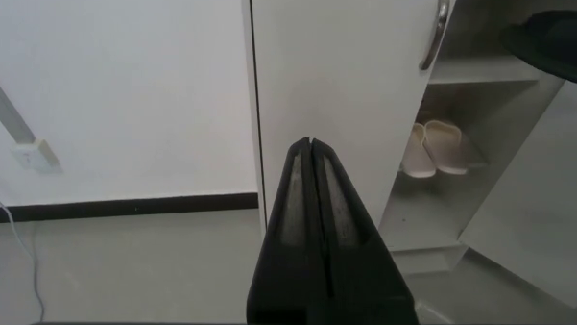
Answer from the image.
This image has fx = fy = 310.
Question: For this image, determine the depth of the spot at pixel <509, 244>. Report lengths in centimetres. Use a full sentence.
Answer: The camera sees the spot at pixel <509, 244> at a depth of 72.2 centimetres.

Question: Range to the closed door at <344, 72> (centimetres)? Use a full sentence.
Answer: In this image, the depth of the closed door at <344, 72> is roughly 42.8 centimetres.

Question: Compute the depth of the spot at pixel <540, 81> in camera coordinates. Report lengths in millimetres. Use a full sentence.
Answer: Looking through the camera, the spot at pixel <540, 81> is about 562 millimetres away.

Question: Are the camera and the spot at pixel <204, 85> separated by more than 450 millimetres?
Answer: yes

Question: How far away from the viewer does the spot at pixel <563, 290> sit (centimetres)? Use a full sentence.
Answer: The estimated depth of the spot at pixel <563, 290> from the camera is 69.9 centimetres.

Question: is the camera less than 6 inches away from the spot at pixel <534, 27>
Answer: no

